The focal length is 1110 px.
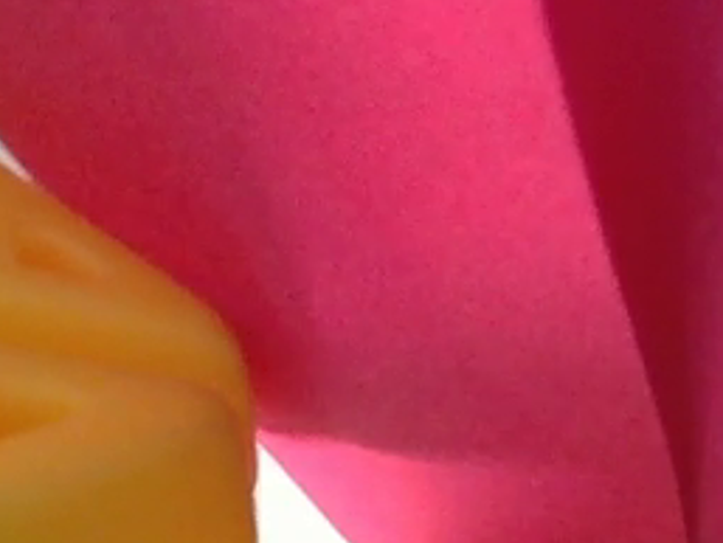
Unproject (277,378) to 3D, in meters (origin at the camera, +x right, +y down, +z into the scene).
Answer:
(-0.006, 0.008, 0.084)

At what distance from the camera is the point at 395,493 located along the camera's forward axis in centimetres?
8.4

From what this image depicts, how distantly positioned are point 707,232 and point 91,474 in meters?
0.033

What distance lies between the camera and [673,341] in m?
0.061

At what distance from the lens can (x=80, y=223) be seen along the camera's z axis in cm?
7.9

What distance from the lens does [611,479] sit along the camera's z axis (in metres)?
0.068

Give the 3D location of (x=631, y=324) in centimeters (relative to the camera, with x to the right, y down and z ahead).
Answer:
(1.5, 0.3, 6.2)

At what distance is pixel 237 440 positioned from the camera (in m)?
0.065

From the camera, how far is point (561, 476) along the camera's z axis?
0.071 metres

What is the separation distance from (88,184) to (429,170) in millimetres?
28

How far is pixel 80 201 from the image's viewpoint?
83 mm

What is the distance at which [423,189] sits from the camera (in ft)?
0.223

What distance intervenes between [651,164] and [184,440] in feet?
0.095

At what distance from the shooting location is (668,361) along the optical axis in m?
0.062

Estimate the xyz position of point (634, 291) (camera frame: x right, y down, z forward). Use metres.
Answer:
(0.015, 0.001, 0.061)
